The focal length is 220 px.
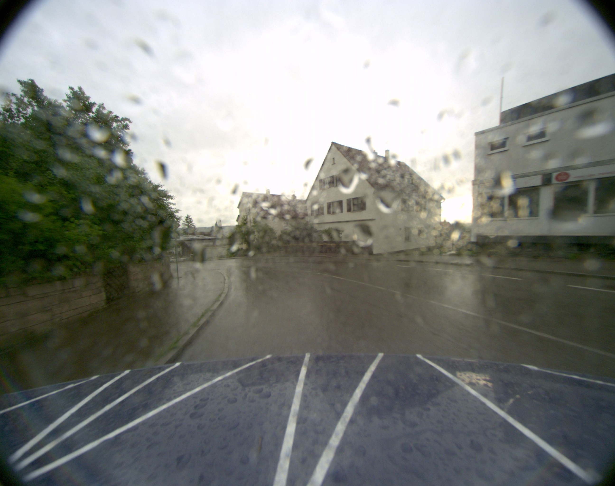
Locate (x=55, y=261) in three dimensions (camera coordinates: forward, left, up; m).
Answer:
(4.20, 4.93, -0.32)

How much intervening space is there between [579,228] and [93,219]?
755 inches

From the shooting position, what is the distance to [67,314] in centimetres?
436

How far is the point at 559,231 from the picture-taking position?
33.6ft

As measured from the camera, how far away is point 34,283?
3981mm

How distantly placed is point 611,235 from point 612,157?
3249 millimetres

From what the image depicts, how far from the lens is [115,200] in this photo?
733 cm

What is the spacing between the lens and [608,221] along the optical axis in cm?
916

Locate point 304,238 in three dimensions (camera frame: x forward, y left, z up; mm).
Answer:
(23879, 496, 759)

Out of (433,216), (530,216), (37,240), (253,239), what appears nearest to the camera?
(37,240)

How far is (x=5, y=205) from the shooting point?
10.7 feet

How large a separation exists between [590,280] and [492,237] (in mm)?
6858

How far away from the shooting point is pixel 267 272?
12.3 meters

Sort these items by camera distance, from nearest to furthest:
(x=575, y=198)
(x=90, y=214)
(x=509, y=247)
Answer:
(x=90, y=214)
(x=575, y=198)
(x=509, y=247)

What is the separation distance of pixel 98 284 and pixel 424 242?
1064 inches

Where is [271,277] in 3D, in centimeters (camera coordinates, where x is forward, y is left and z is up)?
(1052, 180, -158)

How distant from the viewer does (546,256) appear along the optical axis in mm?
9142

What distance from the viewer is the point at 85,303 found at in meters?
4.79

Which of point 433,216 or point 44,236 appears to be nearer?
point 44,236

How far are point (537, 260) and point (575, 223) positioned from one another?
304 centimetres

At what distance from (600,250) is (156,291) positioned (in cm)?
1887

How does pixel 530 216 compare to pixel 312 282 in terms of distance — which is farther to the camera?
pixel 530 216

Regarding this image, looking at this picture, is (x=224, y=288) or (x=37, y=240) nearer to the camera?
(x=37, y=240)
